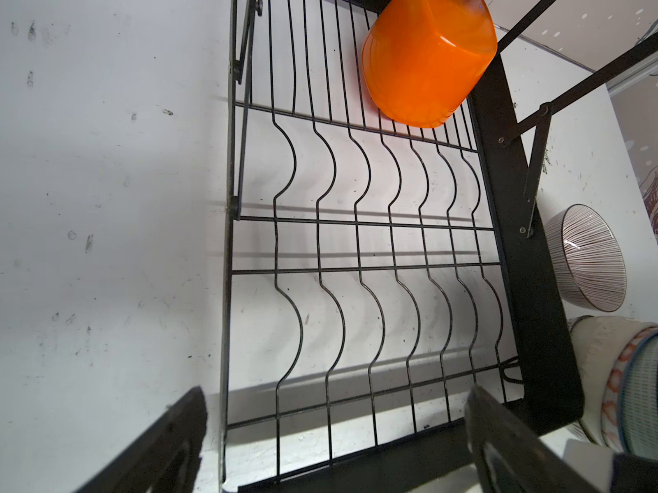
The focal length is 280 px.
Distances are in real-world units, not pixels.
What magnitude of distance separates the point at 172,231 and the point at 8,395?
0.118 meters

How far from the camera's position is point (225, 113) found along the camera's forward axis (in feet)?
0.787

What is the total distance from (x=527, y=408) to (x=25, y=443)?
366 millimetres

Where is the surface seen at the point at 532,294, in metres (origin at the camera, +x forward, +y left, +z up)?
(0.270, -0.201, -0.044)

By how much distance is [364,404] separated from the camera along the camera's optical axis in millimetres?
224

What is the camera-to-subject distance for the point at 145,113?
0.218m

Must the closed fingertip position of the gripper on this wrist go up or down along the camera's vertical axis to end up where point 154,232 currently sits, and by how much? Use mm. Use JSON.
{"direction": "up", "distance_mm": 58}

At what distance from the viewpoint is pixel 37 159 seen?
0.187 m

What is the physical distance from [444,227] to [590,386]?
172mm

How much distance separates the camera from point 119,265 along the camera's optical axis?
19.1cm

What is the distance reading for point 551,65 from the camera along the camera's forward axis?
0.494 metres

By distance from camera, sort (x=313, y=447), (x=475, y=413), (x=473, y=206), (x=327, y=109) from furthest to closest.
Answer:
1. (x=473, y=206)
2. (x=327, y=109)
3. (x=313, y=447)
4. (x=475, y=413)

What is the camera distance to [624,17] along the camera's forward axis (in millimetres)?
489

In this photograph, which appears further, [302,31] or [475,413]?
[302,31]

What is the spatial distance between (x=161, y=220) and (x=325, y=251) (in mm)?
125

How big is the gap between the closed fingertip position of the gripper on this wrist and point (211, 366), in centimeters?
13.5

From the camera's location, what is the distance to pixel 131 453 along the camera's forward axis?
6.8 cm

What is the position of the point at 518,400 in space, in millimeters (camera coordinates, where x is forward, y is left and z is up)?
(271, -186, -141)

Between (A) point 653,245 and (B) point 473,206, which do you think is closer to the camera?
(B) point 473,206

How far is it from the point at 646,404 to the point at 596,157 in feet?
1.497

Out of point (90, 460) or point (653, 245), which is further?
point (653, 245)

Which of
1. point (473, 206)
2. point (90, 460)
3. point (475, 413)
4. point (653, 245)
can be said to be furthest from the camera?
point (653, 245)

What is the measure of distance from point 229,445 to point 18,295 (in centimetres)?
15.5

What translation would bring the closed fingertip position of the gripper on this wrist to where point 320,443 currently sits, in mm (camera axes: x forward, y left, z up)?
(113, 8, -88)

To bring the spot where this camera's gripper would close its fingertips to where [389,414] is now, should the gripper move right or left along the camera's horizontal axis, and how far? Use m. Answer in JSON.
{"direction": "right", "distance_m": 0.048}

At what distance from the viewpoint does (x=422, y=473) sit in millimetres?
173

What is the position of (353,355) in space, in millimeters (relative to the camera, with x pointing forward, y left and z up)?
(227, -20, -83)
